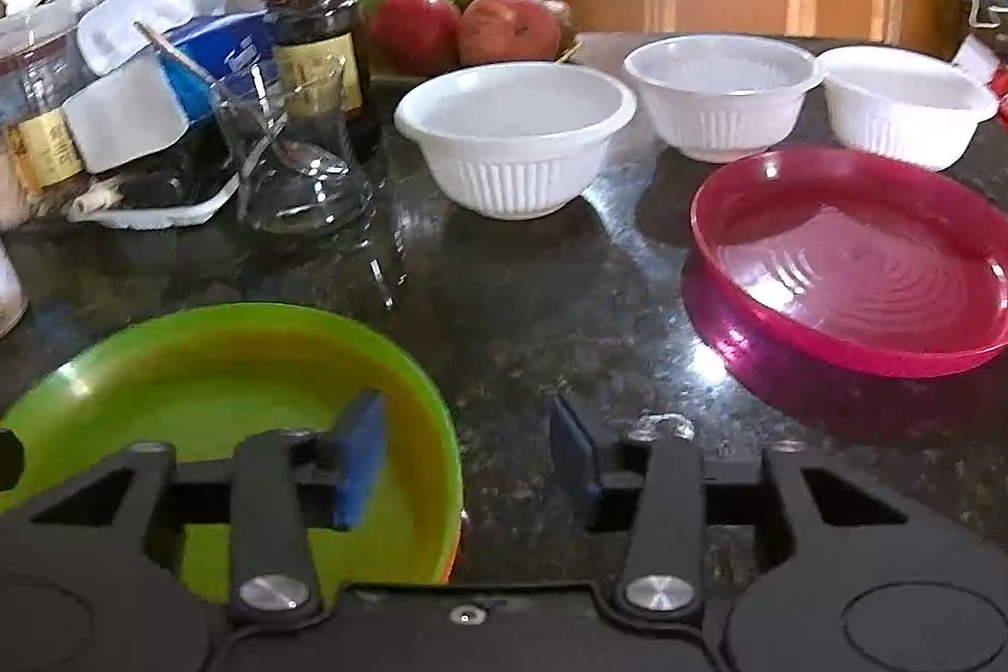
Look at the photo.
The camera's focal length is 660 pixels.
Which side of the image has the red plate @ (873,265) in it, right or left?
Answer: right
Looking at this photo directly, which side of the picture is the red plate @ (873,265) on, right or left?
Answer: right
